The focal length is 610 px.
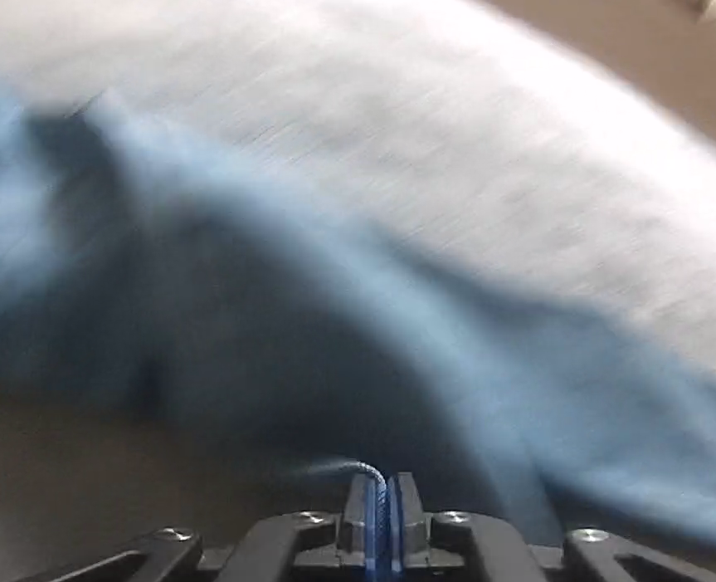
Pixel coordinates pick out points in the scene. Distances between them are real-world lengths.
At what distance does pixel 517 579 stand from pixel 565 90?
0.669 metres

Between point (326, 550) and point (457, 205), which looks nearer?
point (326, 550)

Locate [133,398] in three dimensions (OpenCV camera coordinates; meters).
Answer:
(-0.077, 0.036, 0.204)

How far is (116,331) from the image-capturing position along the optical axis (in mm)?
194

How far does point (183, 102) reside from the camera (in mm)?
365

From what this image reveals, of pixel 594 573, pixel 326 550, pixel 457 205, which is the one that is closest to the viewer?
pixel 594 573

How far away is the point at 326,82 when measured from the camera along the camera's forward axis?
445mm

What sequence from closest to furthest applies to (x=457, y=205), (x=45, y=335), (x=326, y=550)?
(x=326, y=550) < (x=45, y=335) < (x=457, y=205)

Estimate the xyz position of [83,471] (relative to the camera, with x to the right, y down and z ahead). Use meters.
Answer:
(-0.092, 0.058, 0.189)

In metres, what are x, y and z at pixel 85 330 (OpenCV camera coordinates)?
(-0.089, 0.011, 0.191)

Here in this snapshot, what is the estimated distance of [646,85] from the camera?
53.00 inches

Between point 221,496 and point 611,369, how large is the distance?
0.211 metres

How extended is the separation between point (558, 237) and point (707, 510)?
0.210 m

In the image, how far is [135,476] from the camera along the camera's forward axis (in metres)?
0.194

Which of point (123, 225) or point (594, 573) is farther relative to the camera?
point (123, 225)

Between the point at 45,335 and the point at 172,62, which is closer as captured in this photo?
the point at 45,335

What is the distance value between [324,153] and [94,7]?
24.0cm

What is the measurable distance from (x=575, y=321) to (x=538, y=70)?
1.467 feet

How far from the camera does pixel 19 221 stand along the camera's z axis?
0.198m

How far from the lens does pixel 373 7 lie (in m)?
0.622

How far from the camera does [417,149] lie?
0.418m

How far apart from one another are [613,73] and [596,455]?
1.363m

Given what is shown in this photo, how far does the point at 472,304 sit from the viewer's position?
303 millimetres
